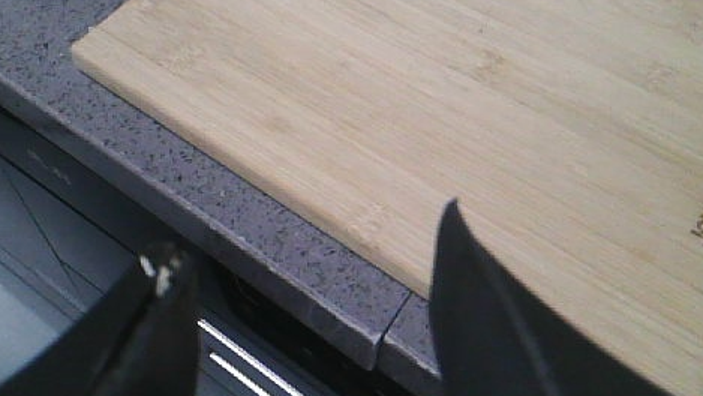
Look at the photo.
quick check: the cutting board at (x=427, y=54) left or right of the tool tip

right

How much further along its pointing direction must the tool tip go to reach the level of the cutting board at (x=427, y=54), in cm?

27.1

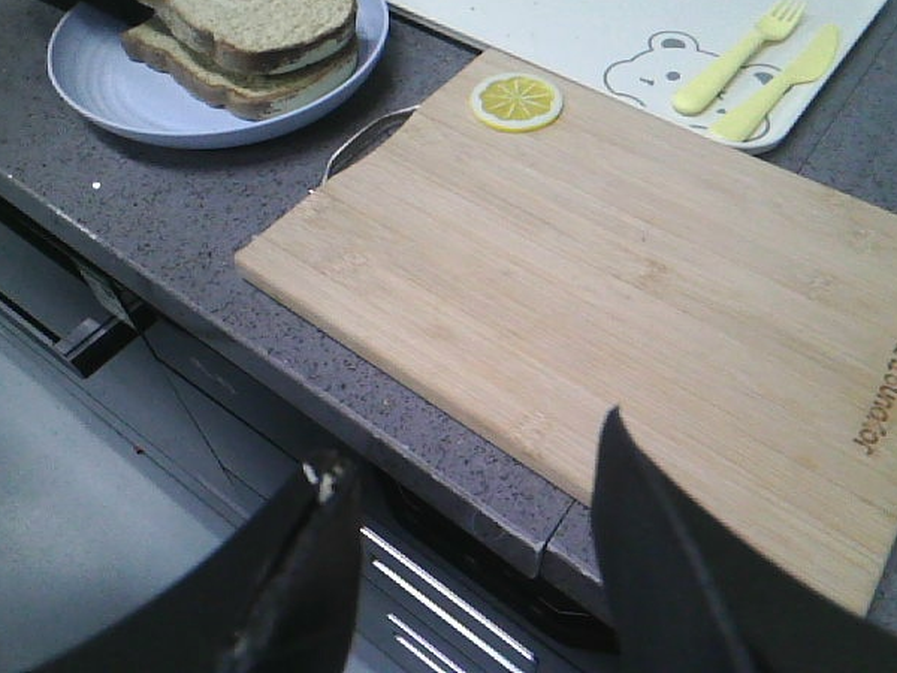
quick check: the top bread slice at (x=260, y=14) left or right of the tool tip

left

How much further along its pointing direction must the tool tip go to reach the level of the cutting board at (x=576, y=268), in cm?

26.6

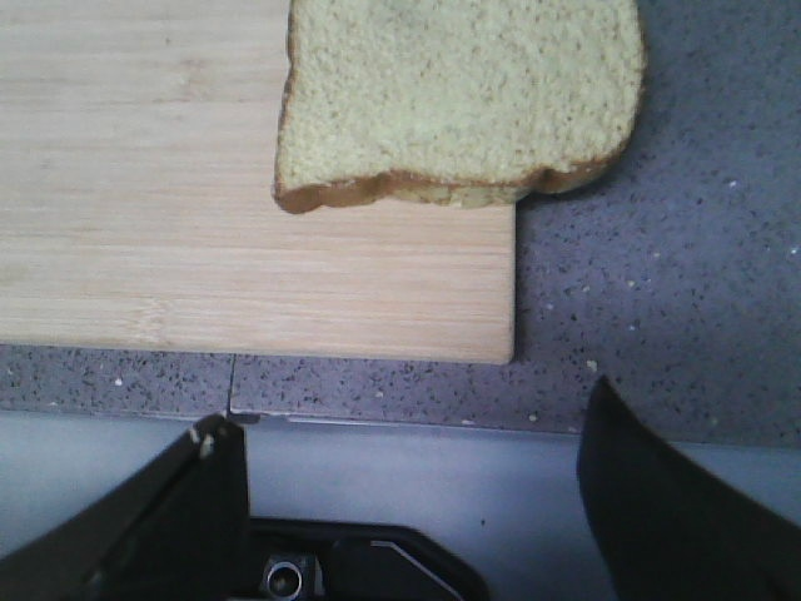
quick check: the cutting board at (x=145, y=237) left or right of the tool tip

left

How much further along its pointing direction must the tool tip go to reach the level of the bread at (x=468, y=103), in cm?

15.0

